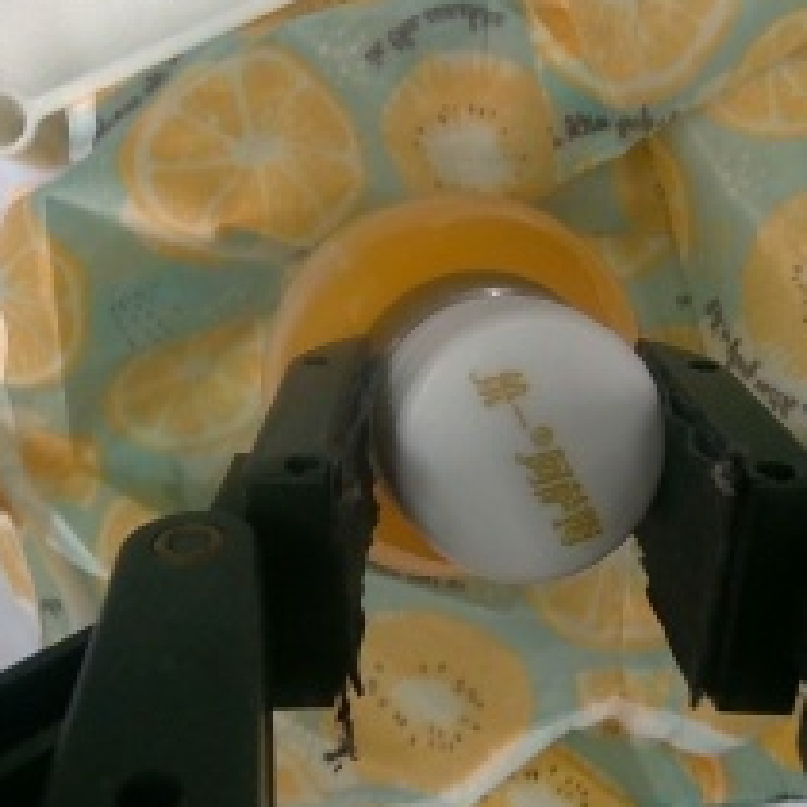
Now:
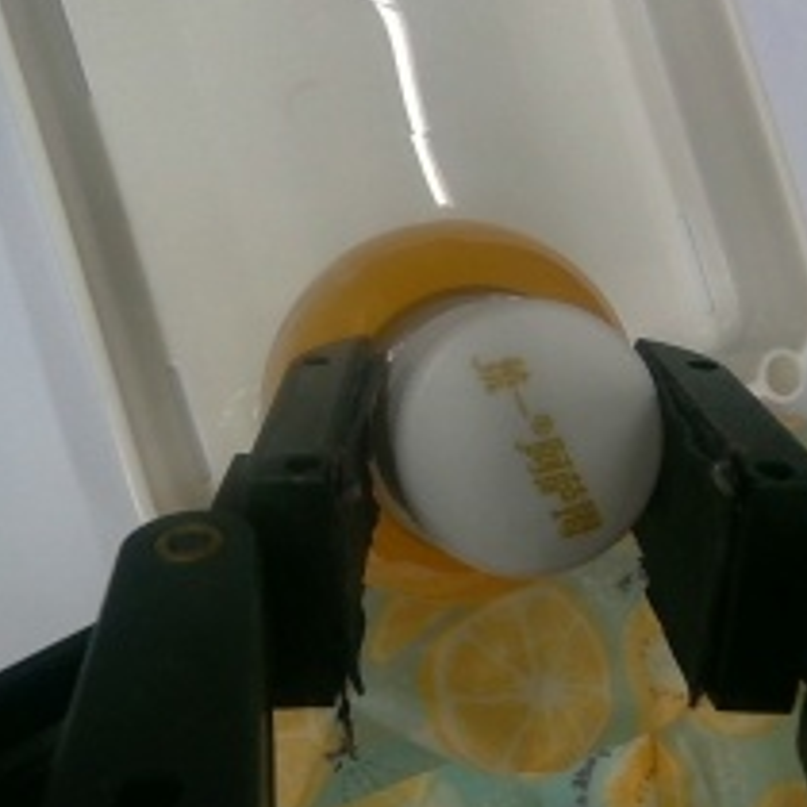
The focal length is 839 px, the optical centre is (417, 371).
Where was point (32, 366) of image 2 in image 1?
out of view
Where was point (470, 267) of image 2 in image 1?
moved
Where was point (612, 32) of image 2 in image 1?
out of view
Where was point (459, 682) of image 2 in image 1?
[161, 155]
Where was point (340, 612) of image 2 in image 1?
on the gripper
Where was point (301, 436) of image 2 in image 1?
on the gripper
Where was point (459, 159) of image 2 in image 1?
out of view
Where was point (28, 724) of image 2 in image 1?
on the gripper
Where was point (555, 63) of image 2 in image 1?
out of view
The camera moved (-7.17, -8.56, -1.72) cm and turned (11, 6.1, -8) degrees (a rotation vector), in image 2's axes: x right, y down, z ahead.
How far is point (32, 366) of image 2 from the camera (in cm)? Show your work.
In image 1: out of view, so can't triangulate
Depth: about 23.4 cm
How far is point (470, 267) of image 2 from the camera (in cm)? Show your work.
In image 1: it moved, so can't triangulate
Depth: about 13.4 cm
